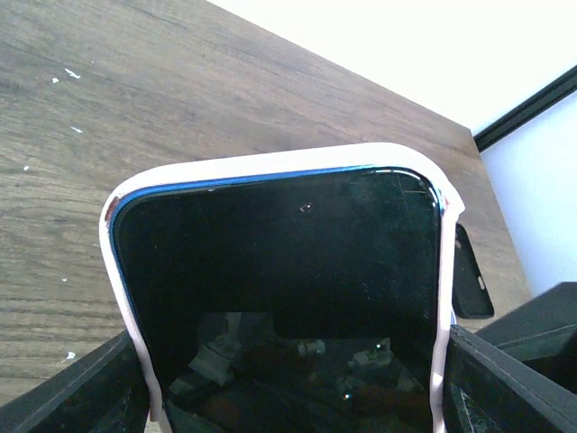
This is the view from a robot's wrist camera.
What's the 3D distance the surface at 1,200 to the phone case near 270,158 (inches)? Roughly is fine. 12 inches
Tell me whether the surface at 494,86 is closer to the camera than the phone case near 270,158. no
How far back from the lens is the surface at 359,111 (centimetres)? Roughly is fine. 59 centimetres
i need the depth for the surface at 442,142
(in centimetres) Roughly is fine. 69 centimetres
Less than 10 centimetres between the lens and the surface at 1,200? no
